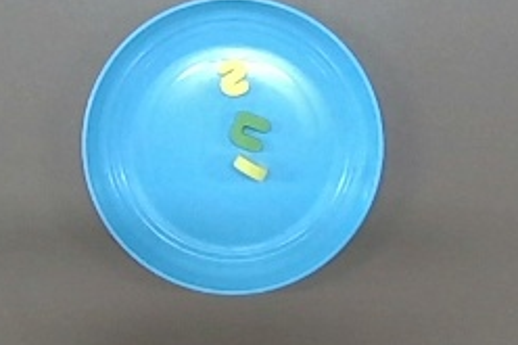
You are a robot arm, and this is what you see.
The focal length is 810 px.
- Measured side to side, is the blue plate @ (230, 143) larger than 9 centimeters? Answer yes or no.
- Yes.
- Report the depth value at the blue plate @ (230, 143).
- 54.6 centimeters.
